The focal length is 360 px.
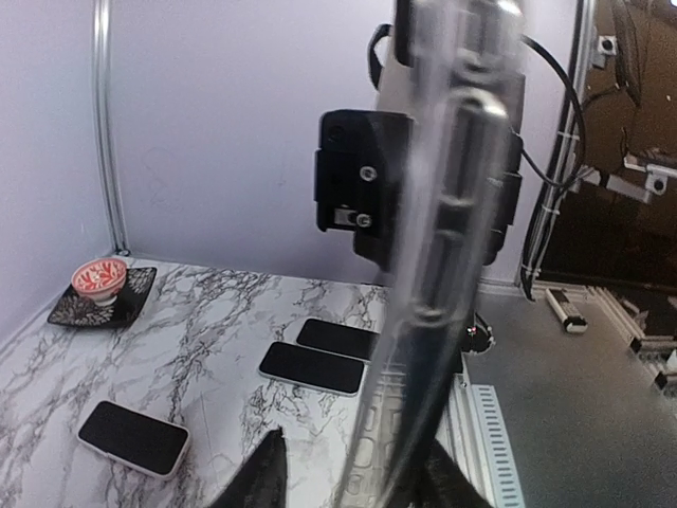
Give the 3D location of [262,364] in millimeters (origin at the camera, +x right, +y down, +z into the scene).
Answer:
(-118, 149, 491)

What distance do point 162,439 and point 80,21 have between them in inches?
32.82

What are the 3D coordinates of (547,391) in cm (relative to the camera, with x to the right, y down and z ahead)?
(32.4, 20.8, 48.3)

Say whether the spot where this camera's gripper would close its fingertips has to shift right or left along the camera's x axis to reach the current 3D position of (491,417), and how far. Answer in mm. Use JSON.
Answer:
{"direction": "right", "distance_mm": 204}

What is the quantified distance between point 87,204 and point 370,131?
82.2 cm

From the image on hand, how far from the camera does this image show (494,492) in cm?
33.6

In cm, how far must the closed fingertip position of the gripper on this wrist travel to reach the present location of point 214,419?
38.7

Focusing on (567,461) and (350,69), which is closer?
(567,461)

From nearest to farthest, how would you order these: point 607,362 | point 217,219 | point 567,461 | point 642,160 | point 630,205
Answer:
point 567,461
point 642,160
point 607,362
point 217,219
point 630,205

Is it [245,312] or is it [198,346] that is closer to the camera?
[198,346]

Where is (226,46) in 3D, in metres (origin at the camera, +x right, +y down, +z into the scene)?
(-0.237, -0.430, 0.600)

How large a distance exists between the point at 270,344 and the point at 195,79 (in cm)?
55.3

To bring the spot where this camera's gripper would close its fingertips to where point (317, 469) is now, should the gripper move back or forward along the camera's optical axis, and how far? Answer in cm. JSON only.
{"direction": "forward", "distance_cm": 26.9}

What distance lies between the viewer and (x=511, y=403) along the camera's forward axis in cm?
46.3

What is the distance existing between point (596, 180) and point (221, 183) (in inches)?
31.81

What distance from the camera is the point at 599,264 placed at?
2513 millimetres

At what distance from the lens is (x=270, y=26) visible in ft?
1.901

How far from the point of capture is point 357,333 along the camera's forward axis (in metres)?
0.573

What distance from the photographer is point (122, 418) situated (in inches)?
14.37

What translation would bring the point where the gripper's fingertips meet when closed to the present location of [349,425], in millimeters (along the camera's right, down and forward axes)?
(5, 157, 330)

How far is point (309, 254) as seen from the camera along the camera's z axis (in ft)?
2.612

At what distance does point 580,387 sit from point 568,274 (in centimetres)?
257.7

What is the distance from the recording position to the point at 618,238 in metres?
2.390

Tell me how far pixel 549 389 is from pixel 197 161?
81.5 centimetres

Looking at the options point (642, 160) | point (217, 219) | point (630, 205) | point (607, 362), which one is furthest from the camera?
point (630, 205)

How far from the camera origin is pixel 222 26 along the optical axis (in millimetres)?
582

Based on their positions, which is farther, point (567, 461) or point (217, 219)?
point (217, 219)
